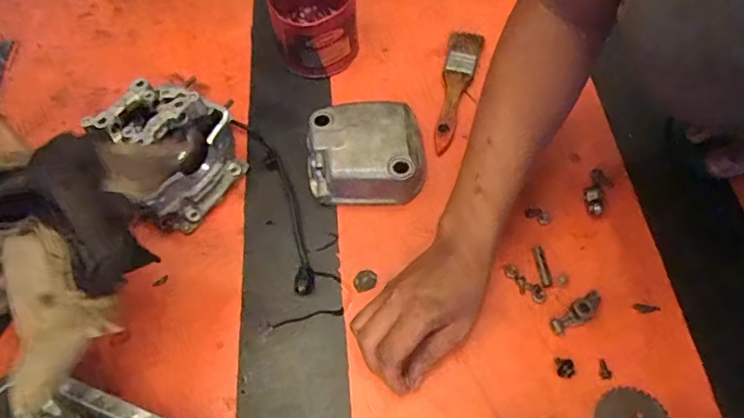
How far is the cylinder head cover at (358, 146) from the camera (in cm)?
54.1
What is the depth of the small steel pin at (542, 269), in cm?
49.4
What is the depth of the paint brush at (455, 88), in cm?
60.5
